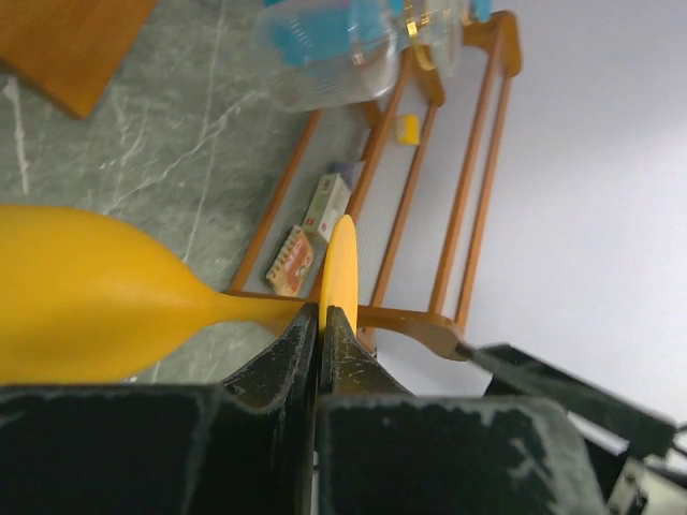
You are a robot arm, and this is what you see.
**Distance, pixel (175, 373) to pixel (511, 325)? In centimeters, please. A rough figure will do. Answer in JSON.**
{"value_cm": 58}

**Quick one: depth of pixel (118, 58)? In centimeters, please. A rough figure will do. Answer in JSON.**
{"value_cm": 40}

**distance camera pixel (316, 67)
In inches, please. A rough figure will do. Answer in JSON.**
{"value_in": 10}

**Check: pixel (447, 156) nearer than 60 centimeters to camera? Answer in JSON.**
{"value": false}

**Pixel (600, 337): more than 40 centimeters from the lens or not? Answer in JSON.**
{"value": true}

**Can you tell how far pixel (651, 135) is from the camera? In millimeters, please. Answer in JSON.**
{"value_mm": 648}

